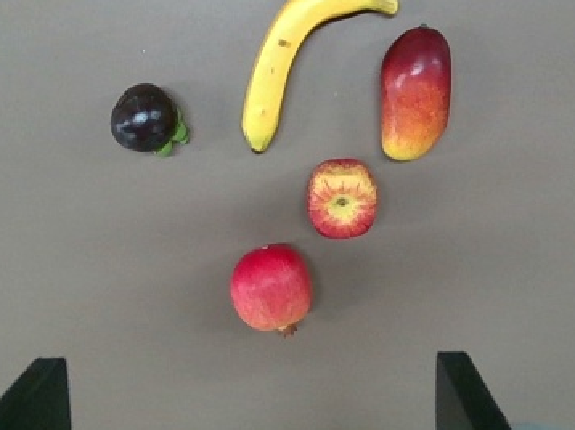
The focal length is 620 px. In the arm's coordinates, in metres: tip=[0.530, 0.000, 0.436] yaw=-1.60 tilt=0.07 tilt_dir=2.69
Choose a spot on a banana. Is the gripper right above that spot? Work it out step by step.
Banana: pixel (293, 45)
Going straight down, the gripper lands at: (298, 128)
Gap right in the picture ≈ -0.002 m
Gap up in the picture ≈ 0.080 m
Picture right, in the arm's axes = (cos(yaw), sin(yaw)) = (cos(-1.60), sin(-1.60)) = (-0.029, -1.000)
Picture up, in the arm's axes = (-sin(yaw), cos(yaw)) = (1.000, -0.029)
Move = gap right * picture right + gap up * picture up = -0.002 * (-0.029, -1.000) + 0.080 * (1.000, -0.029) = (0.080, 0.000) m
Goal = tip + move = (0.530, 0.000) + (0.080, 0.000) = (0.610, 0.000) m
Distance to move = sqrt(0.080^2 + 0.000^2) = 0.080 m
Lined up (within 0.02 m)? 0.080 >= 0.02, so no
